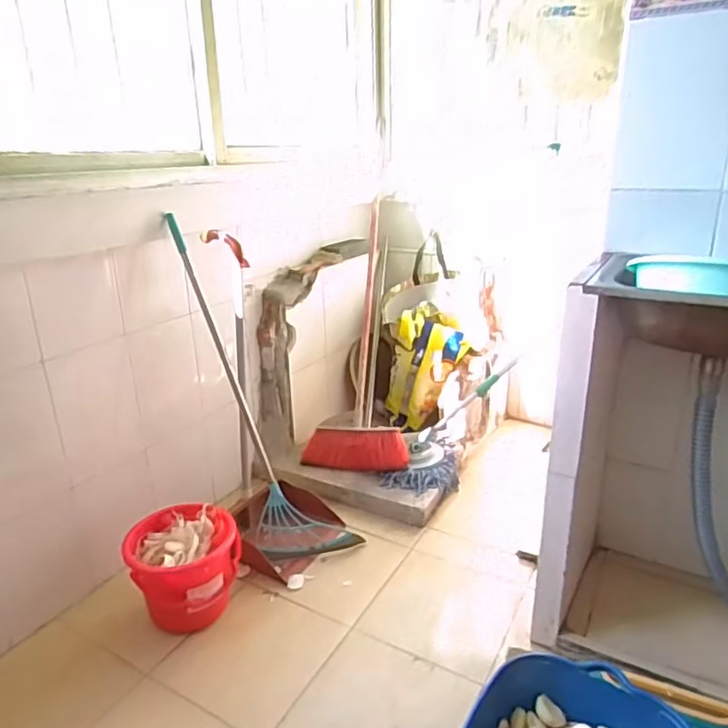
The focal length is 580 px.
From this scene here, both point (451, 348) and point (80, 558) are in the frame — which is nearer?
point (80, 558)

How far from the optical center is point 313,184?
83.26 inches

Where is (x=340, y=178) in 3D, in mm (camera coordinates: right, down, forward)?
(-86, -678, 2124)

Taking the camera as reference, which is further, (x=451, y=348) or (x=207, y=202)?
(x=451, y=348)

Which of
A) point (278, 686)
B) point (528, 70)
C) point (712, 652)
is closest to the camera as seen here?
point (278, 686)

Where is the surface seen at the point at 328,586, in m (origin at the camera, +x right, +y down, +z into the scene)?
(-0.085, 0.528, 1.377)

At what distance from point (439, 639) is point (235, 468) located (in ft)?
2.531

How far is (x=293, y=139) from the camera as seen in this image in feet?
7.017

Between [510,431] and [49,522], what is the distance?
4.547 feet

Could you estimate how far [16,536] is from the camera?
1.200m

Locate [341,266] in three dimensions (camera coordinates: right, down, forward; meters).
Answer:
(-0.076, -0.325, 1.935)

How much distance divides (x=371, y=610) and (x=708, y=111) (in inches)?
49.01

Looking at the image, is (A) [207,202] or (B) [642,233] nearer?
(B) [642,233]

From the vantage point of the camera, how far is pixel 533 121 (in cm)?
197.4

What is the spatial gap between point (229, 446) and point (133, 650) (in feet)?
2.011

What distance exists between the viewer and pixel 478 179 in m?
2.182

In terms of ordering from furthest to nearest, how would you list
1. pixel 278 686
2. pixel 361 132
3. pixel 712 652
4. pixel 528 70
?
pixel 361 132 → pixel 528 70 → pixel 712 652 → pixel 278 686

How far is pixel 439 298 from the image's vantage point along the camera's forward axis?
203.5cm

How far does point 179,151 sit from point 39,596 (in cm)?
106.2

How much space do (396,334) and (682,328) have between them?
1086mm

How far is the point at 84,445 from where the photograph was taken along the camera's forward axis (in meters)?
1.309

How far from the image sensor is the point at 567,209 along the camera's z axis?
1.984 meters

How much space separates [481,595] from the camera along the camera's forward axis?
1356mm
